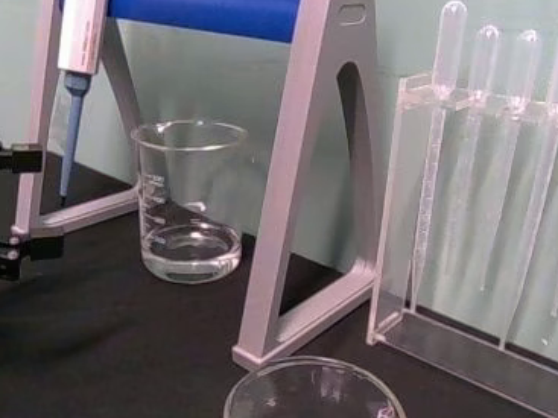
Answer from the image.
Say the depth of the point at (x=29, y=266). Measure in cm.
around 50.6 cm

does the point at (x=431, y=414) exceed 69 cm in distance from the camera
no

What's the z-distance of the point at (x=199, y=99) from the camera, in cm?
around 59.5 cm

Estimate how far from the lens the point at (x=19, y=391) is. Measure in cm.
around 36.2 cm

